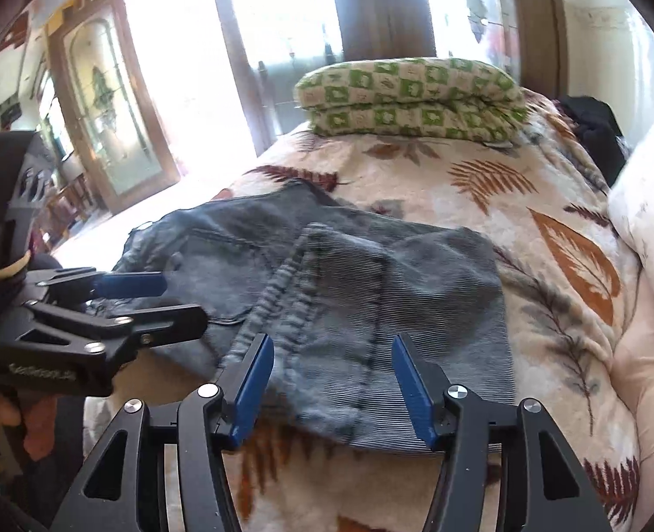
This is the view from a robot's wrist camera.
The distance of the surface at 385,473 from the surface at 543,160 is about 529mm.
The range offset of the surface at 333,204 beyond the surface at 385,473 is 168mm.
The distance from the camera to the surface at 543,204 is 273mm.
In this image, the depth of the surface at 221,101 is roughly 1433mm.
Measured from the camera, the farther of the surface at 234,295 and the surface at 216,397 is the surface at 234,295.
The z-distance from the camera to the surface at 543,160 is 342mm.
